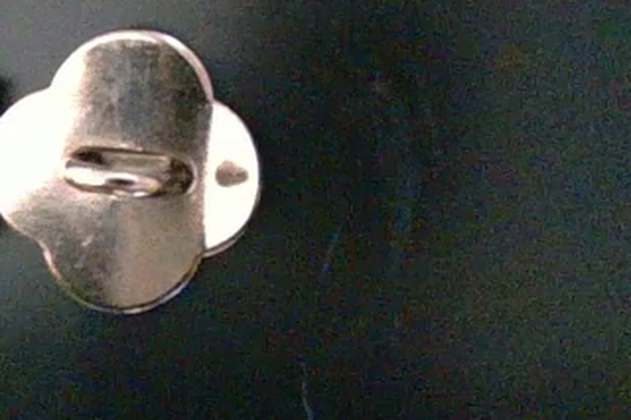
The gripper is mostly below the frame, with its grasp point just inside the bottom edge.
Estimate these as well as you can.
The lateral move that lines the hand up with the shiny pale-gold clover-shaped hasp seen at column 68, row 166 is 1.7 cm to the left.
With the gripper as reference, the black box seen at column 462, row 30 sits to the right.
